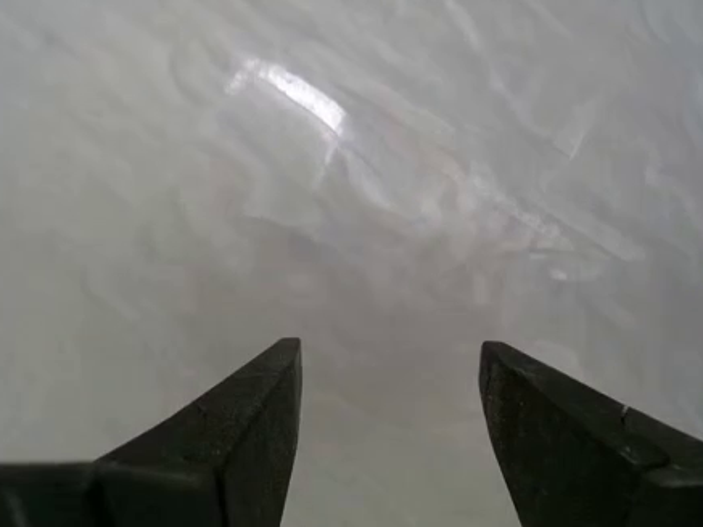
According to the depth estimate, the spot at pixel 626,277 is 6 in from the camera.
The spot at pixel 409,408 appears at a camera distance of 6 in.
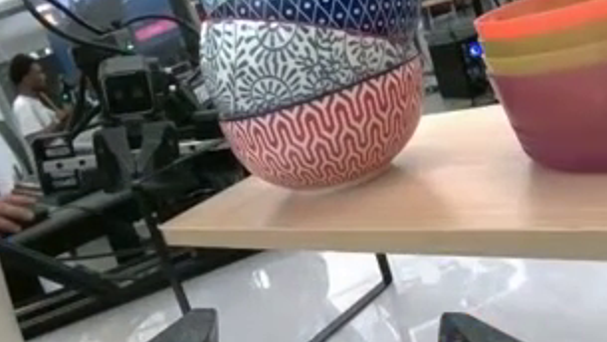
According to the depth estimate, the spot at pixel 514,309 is 18 in from the camera.
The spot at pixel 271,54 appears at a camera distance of 13 in.
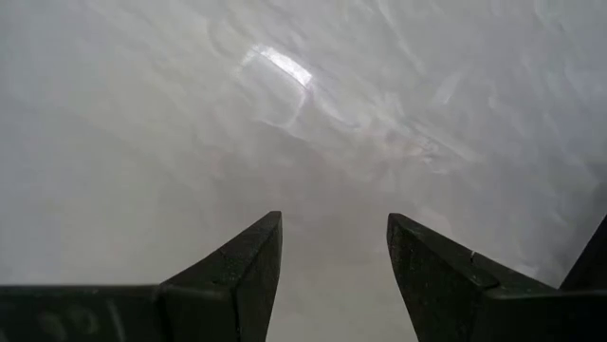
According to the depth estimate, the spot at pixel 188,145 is 6 in from the camera.
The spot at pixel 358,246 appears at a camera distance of 6 in.
